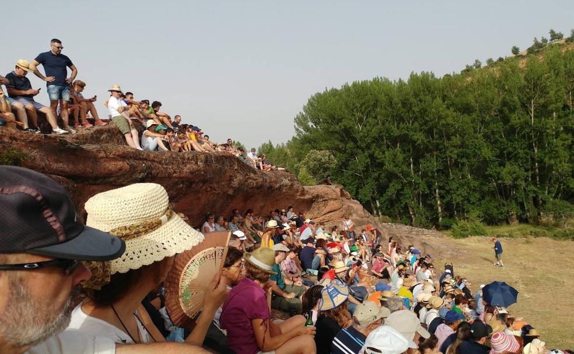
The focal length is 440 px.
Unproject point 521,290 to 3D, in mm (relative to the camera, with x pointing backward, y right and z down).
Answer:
(-16797, 8996, 4358)

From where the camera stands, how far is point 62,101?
9.68m

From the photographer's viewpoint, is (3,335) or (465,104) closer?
(3,335)

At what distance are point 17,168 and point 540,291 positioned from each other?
62.2 ft

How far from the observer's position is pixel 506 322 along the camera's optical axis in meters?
7.12

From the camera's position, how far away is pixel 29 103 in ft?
26.9

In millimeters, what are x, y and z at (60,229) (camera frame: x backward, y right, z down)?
(-1153, -596, 138)

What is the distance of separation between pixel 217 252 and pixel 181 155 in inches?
355

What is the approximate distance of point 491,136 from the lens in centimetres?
3622

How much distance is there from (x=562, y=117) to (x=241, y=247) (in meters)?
35.7

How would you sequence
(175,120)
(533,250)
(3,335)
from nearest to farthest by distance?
1. (3,335)
2. (175,120)
3. (533,250)

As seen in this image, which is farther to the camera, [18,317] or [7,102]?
[7,102]

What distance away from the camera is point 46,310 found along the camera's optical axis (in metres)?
1.16

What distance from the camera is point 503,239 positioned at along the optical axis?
95.3ft

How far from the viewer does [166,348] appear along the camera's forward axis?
4.11 feet

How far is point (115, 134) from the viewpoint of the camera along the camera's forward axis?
11.5 m

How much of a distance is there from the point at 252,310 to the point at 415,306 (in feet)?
18.2

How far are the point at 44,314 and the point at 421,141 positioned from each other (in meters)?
38.2

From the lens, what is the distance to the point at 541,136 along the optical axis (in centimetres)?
3456

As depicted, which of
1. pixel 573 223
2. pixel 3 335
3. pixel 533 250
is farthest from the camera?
pixel 573 223

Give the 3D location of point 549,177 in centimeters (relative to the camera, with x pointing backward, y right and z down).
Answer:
(-3556, 2137, 7)

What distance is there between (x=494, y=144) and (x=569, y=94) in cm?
678

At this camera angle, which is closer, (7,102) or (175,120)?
(7,102)
